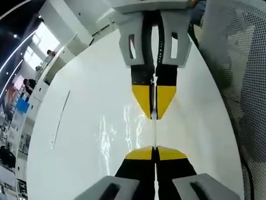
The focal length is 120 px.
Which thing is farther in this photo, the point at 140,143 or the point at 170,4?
the point at 140,143

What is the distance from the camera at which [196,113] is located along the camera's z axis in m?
0.200

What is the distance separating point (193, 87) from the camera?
0.229 m

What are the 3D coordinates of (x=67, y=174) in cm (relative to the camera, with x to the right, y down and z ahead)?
(-22.6, 24.3, 29.9)

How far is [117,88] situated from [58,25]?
4.689m

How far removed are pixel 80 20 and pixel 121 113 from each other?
215.34 inches

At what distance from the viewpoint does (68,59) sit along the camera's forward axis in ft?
10.042

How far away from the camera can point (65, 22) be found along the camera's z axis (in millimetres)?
3097

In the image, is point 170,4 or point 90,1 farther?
point 90,1

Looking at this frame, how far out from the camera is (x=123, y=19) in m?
0.116

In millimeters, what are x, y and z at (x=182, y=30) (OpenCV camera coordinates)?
(48, -71, 102)

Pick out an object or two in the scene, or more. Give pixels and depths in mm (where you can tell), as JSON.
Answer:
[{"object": "glossy white oval table", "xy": [81, 140], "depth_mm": 334}, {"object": "clear plastic zip bag", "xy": [155, 134]}]

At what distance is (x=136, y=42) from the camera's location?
0.125 metres

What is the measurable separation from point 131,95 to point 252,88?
270 mm

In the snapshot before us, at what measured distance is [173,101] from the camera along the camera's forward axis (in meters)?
0.240

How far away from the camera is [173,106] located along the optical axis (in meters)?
0.235

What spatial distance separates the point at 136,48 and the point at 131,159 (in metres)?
0.111

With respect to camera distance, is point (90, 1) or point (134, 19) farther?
point (90, 1)
